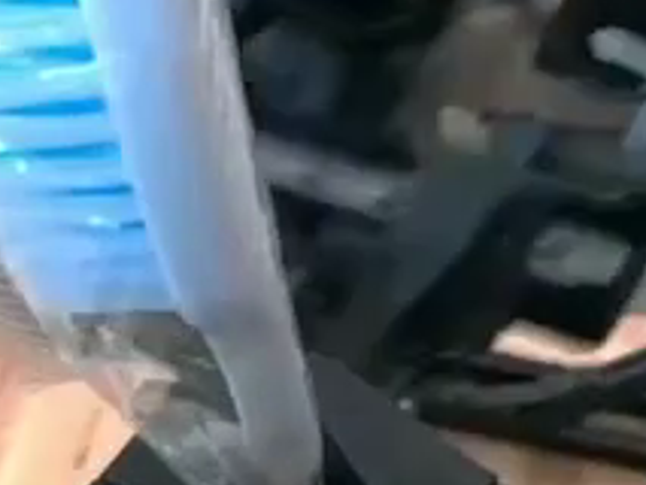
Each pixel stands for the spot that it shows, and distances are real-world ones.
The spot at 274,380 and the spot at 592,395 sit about five hundred ninety-nine millimetres from each other.
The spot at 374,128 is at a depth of two hundred fifty millimetres.
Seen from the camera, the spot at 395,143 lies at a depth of two hundred fifty-one millimetres.
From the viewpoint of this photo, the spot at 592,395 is six hundred forty-five millimetres away.
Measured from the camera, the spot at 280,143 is two hundred fifty millimetres away.
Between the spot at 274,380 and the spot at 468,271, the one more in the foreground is the spot at 274,380.
